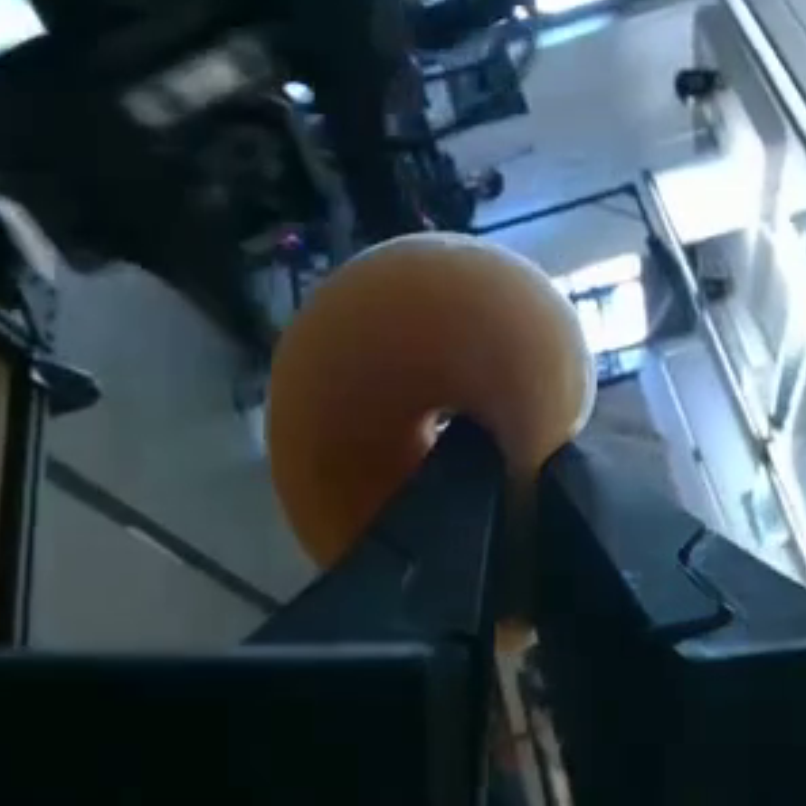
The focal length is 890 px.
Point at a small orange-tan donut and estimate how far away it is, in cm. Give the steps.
Position in the image: (435, 332)
Edge pixels: (267, 431), (581, 335)
Apparent size = √((581 - 267)² + (431 - 335)²) = 328 px
Actual size ≈ 3.8 cm
Distance = focal length × actual size / apparent size = 890 × 3.8 / 328 = 10.3 cm
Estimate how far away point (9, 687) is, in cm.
3.5
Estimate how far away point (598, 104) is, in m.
4.806
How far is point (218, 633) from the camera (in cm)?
274.5
